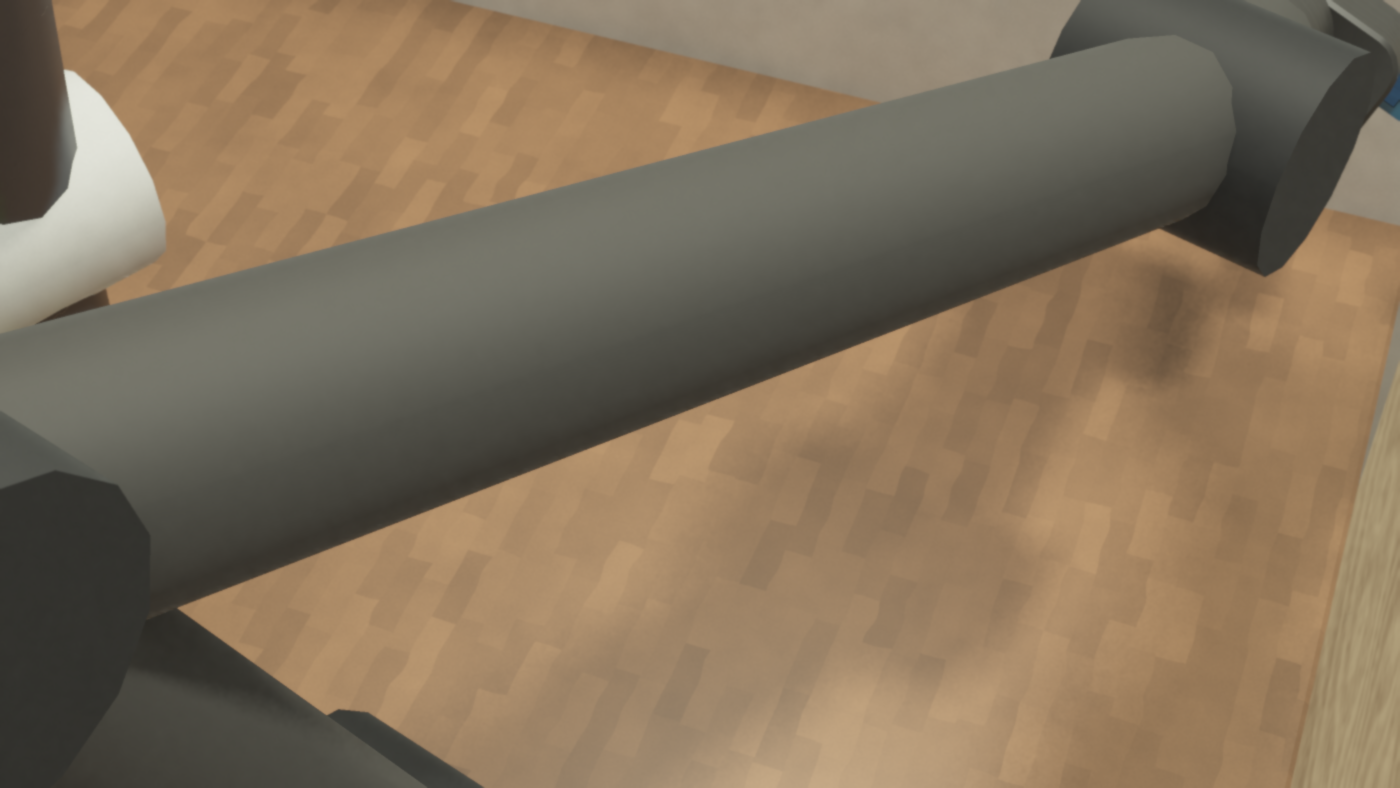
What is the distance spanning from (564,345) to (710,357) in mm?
47

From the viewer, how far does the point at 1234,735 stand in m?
0.827

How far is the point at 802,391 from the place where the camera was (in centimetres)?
93.9

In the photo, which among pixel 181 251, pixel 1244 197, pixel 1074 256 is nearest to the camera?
pixel 1074 256

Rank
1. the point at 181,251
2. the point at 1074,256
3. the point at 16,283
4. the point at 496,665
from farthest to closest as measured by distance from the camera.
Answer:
the point at 181,251
the point at 496,665
the point at 16,283
the point at 1074,256

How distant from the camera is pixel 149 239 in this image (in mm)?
820

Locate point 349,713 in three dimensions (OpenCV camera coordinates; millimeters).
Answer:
(-92, 84, 623)

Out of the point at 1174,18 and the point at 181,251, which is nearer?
the point at 1174,18

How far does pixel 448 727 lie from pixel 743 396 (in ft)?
0.627

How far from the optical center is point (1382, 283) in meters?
0.987

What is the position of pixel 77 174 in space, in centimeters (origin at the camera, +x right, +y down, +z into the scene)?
(-20.8, -7.3, 79.5)

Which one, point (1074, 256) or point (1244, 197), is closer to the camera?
point (1074, 256)

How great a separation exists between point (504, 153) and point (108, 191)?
0.264 m

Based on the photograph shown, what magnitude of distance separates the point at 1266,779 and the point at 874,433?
0.204 metres

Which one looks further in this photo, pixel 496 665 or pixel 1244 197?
pixel 496 665

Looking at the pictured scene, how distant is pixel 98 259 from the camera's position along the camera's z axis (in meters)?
0.807

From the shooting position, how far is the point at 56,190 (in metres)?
0.788

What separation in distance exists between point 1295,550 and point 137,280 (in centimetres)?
47.4

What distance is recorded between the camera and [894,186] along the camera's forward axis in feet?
1.805

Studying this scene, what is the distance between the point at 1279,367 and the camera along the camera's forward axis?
3.124 feet

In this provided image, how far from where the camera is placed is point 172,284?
97.5 cm

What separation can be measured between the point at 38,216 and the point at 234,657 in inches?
13.93

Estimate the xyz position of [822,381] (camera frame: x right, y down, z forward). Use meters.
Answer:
(0.049, -0.005, 0.943)
